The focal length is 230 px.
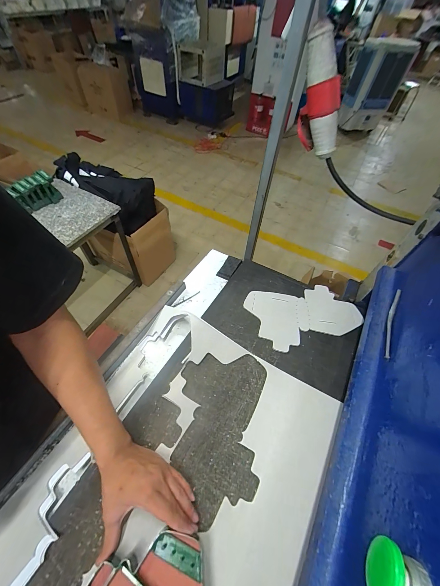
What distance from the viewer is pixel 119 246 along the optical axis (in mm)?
1621

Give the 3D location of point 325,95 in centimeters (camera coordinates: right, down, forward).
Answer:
(23.3, -43.4, 51.7)

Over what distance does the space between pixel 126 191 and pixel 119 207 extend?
134 mm

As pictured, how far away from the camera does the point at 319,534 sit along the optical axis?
0.269m

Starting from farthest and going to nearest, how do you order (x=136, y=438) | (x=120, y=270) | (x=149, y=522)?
(x=120, y=270)
(x=136, y=438)
(x=149, y=522)

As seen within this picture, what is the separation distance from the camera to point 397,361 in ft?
1.089

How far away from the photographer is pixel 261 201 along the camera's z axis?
73.7 centimetres

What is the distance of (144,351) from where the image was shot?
1.813 feet

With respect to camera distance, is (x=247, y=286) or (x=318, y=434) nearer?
(x=318, y=434)

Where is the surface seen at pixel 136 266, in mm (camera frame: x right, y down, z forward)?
(-612, -196, 1713)

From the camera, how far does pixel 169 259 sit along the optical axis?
83.45 inches

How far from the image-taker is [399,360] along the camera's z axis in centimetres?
32.9

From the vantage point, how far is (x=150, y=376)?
1.699 ft

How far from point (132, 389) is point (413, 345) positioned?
19.40 inches

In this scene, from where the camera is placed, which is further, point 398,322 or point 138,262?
point 138,262

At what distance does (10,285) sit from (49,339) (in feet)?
0.330

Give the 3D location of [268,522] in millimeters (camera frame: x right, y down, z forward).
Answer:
(76, 358, 365)

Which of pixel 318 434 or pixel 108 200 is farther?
pixel 108 200

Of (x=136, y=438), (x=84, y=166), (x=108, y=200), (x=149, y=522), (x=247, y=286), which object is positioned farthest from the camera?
(x=84, y=166)

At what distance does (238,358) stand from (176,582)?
331mm

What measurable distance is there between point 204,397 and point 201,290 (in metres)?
0.294

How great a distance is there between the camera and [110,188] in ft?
4.692

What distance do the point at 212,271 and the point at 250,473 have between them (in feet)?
1.598
